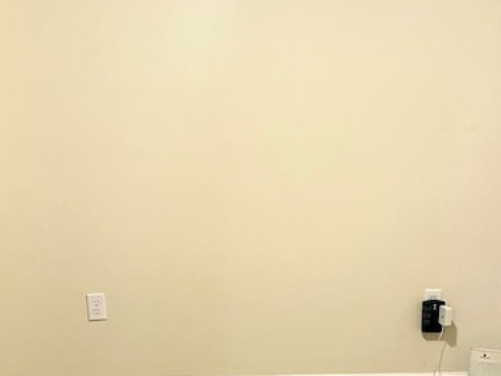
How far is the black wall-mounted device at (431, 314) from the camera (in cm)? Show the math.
Edge pixels: (433, 296), (431, 336)
True span: about 18.5 cm
Span in pixels = sqrt((433 - 431)^2 + (336 - 296)^2) = 40 px
Focal length: about 740 px
Depth = focal length * true span / span in pixels = 740 * 18.5 / 40 = 342.2 cm
